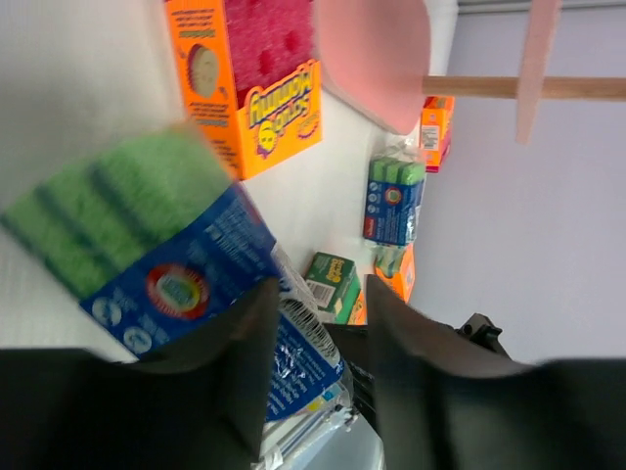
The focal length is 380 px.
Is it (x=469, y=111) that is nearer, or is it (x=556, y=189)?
(x=556, y=189)

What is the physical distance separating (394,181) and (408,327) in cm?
45.4

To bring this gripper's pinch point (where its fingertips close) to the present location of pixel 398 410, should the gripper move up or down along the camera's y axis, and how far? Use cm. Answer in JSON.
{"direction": "down", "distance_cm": 1.7}

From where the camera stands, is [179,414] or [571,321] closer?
[179,414]

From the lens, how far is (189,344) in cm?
8.2

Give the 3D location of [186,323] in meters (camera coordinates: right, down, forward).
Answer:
(-0.056, 0.037, 0.161)

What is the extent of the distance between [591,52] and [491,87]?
15.69 inches

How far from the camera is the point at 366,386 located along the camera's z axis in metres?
0.184

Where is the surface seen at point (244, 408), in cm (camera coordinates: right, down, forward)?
(-1.6, 3.8, 8.4)

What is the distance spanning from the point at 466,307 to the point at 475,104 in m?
0.464

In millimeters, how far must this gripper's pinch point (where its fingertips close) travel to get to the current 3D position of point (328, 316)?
252

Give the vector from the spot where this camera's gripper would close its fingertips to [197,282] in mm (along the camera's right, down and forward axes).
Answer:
(-50, 0, 7)

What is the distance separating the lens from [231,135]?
0.229 meters

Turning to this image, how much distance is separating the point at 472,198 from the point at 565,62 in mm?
325

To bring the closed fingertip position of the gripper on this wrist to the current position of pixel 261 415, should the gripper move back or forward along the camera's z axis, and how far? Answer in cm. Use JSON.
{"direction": "back", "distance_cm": 4.3}

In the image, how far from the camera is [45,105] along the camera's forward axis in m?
0.169

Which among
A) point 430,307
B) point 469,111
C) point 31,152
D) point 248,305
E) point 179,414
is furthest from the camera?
point 430,307

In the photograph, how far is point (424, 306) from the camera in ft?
3.053

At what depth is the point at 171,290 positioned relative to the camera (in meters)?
0.157

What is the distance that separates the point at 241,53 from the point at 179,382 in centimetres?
21.0

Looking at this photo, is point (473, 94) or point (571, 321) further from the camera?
point (571, 321)

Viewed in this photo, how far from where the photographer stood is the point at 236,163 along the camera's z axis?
23.8 cm

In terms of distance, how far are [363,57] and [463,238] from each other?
1.981 feet

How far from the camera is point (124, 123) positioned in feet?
0.669

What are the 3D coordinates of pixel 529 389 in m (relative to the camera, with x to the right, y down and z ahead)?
(0.020, 0.014, 0.035)

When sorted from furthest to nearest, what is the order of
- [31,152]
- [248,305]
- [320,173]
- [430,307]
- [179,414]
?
[430,307]
[320,173]
[31,152]
[248,305]
[179,414]

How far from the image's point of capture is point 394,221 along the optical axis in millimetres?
540
